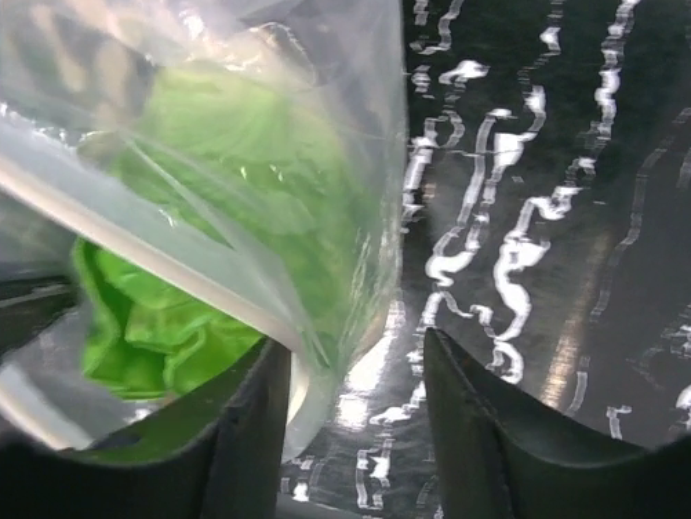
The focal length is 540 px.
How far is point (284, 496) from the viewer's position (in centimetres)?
35.9

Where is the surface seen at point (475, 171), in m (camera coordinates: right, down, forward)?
(0.074, -0.050, 0.308)

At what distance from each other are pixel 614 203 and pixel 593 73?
0.240 ft

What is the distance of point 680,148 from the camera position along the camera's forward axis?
0.973ft

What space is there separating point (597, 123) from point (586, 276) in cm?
8.8

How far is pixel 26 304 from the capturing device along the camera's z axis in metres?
0.166

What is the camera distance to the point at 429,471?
13.66 inches

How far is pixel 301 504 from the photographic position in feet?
1.180

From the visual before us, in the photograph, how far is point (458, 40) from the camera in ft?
0.967

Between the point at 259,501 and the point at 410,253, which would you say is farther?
the point at 410,253

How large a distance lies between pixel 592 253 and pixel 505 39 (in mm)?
131

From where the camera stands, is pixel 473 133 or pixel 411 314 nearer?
pixel 473 133

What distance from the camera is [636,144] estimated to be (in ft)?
0.977

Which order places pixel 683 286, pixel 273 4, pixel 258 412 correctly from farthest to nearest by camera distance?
pixel 683 286, pixel 273 4, pixel 258 412

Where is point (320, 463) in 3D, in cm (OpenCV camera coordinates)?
(-1.6, 13.3, 35.1)

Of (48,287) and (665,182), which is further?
(665,182)

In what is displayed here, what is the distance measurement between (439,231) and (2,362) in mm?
223

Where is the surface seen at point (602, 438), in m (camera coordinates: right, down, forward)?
(0.037, 0.026, 0.076)

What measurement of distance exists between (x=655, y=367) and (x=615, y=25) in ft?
0.659

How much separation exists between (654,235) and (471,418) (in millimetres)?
276

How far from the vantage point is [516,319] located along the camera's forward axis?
1.059 ft

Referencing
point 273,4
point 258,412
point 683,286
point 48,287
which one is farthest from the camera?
point 683,286

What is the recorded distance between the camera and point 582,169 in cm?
30.3
